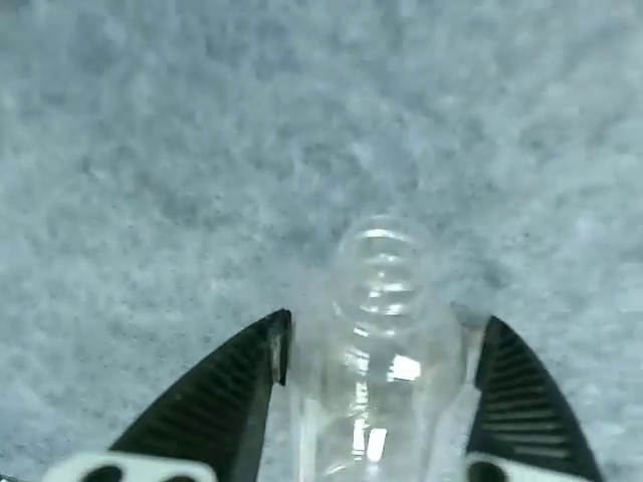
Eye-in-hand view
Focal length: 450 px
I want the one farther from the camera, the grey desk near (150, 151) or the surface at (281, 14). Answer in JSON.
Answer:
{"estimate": "grey desk near (150, 151)"}
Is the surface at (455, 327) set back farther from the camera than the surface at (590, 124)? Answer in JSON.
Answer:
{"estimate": true}
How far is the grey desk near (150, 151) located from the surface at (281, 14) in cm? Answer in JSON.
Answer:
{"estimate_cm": 4.6}
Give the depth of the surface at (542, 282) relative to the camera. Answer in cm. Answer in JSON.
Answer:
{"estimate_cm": 11.2}
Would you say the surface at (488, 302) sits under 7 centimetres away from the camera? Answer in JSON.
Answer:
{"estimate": false}
